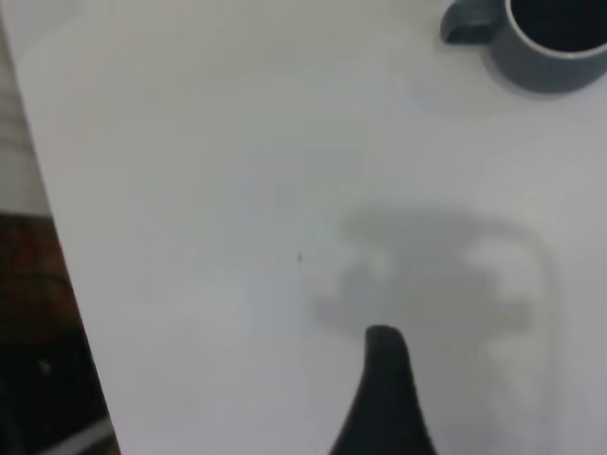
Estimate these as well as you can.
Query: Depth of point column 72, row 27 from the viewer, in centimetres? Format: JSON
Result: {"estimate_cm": 55.0}
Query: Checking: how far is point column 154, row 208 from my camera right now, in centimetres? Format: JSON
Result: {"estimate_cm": 53.1}
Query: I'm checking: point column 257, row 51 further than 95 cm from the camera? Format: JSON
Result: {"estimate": false}
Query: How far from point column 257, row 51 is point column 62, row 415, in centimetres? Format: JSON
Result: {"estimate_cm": 129.7}
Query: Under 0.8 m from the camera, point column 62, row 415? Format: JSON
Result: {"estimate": false}
